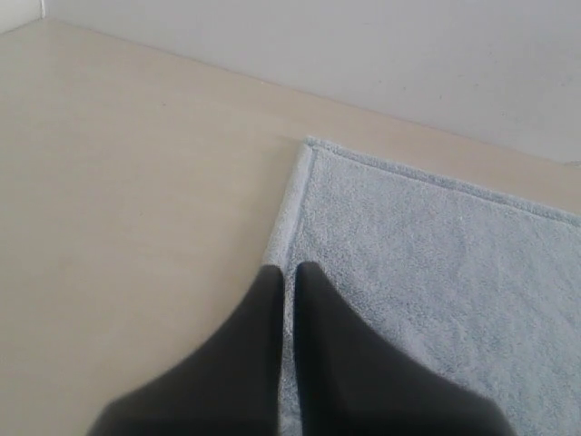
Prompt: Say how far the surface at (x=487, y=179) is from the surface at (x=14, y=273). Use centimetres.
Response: 52.3 cm

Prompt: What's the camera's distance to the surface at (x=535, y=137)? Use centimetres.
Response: 66.3 cm

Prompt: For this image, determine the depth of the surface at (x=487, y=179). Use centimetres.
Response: 57.8 cm

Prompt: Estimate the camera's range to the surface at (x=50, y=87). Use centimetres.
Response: 52.2 cm

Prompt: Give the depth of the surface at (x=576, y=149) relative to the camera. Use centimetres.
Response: 66.3 cm

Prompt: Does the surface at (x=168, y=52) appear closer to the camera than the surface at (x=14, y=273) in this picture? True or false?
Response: false

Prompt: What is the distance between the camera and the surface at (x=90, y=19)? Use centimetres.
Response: 67.6 cm

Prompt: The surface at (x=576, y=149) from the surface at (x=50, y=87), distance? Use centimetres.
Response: 71.5 cm

